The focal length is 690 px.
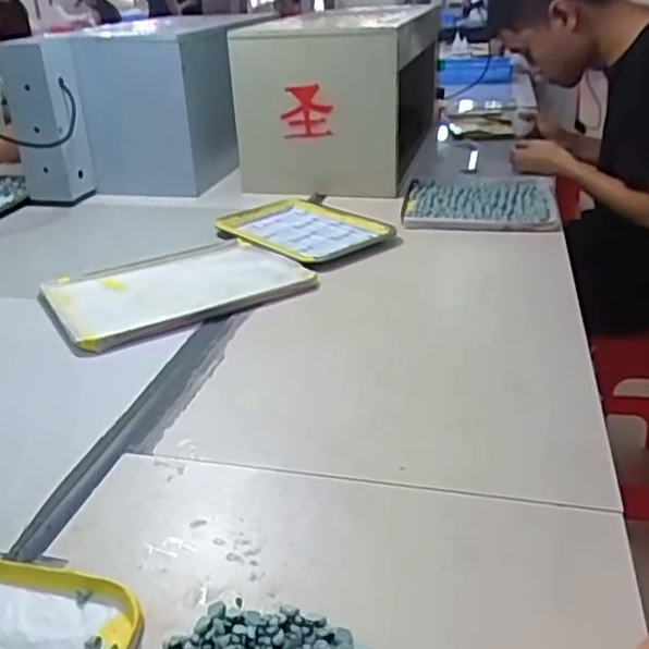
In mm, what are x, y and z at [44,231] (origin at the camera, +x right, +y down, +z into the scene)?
(-525, -174, 1286)

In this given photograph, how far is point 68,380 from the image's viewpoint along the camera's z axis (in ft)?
3.14

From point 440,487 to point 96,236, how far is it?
98.4cm

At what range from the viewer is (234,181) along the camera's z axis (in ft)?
4.35

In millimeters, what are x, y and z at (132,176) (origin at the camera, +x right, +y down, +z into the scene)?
(-377, -289, 1346)

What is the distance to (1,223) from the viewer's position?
1.24m

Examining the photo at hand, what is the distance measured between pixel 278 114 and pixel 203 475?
849mm

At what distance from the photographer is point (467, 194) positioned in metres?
1.22

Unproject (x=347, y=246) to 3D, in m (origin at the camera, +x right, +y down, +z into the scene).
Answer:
(0.034, -0.114, 1.002)

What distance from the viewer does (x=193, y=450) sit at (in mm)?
591

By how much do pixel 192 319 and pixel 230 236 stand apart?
28.8cm

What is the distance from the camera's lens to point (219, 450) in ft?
1.94

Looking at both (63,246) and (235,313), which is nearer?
(235,313)

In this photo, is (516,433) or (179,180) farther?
(179,180)

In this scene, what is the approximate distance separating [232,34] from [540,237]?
0.64 metres

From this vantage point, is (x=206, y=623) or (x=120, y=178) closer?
(x=206, y=623)

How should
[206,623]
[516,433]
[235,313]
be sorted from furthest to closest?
[235,313] > [516,433] > [206,623]

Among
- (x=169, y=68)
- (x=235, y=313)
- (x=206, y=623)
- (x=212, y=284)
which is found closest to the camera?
(x=206, y=623)

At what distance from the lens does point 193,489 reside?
544mm

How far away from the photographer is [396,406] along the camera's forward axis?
2.137 ft

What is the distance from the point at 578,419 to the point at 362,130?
779mm

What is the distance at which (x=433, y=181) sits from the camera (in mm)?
1292

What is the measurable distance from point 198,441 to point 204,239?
0.78m
